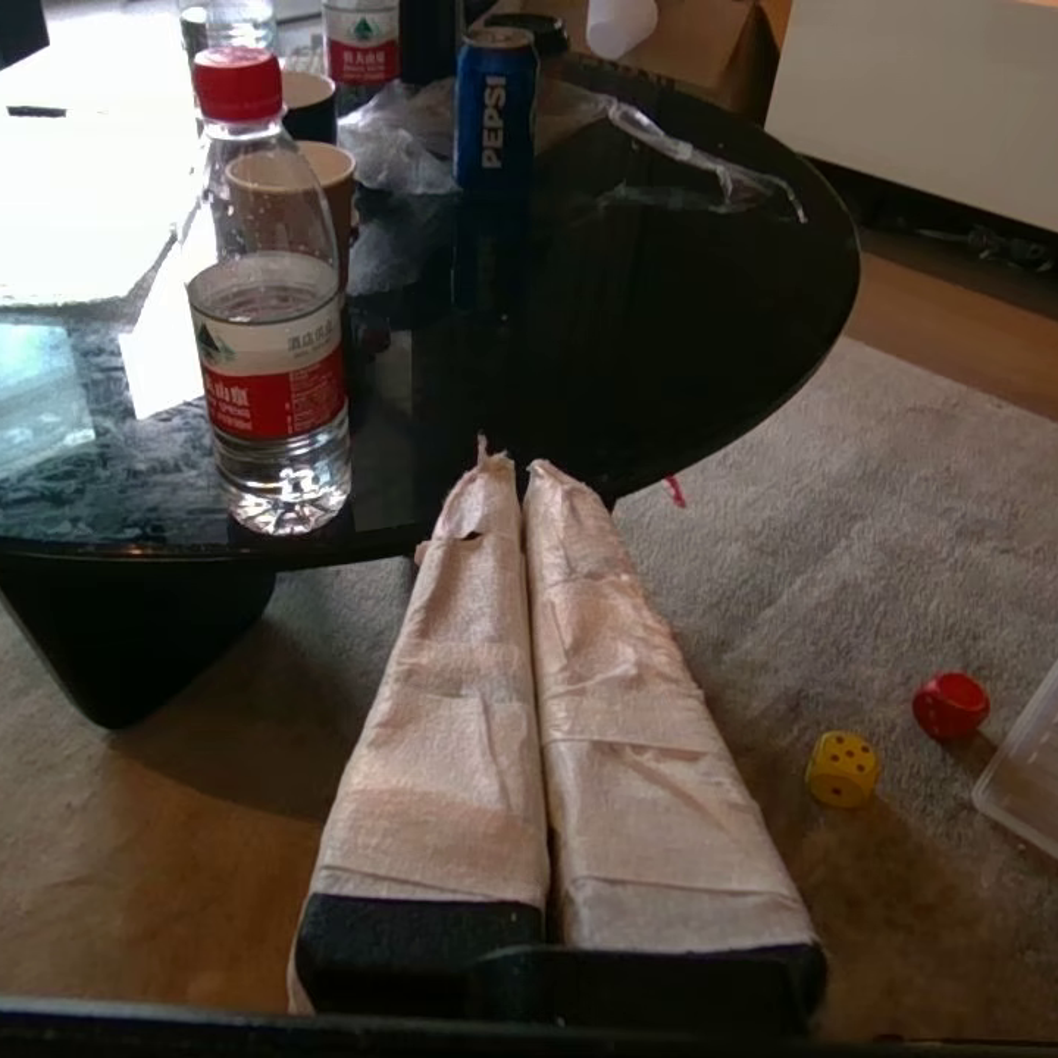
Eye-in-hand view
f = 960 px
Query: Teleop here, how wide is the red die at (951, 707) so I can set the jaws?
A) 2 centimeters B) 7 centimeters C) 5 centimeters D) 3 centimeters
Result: B
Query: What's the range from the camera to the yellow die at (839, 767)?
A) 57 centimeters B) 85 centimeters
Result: B
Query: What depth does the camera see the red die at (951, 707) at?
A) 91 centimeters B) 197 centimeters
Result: A
